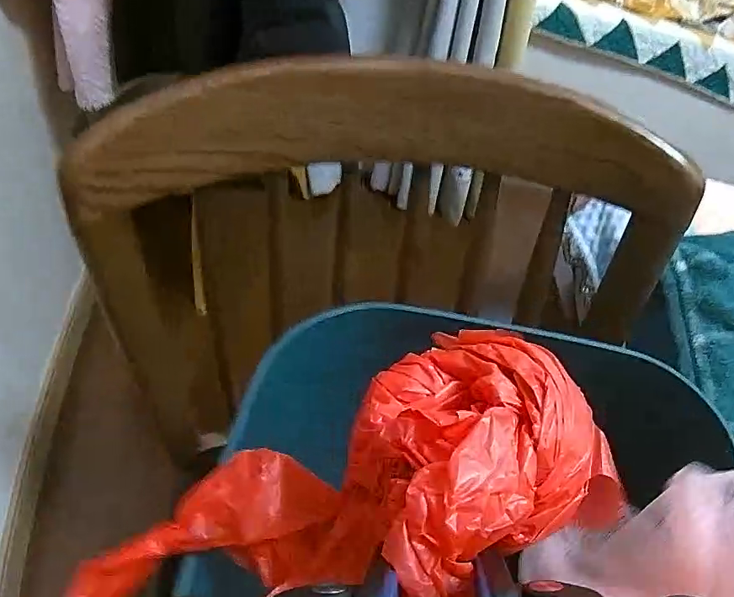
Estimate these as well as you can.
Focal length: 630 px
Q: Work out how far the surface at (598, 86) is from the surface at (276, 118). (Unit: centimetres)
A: 120.1 centimetres
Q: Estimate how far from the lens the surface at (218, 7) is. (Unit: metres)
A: 0.714 metres
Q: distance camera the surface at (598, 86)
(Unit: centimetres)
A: 136.6 centimetres
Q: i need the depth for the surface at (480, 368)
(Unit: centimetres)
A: 14.3 centimetres
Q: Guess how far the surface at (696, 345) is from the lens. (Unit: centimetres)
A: 52.3 centimetres
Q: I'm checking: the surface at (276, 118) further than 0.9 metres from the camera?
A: No
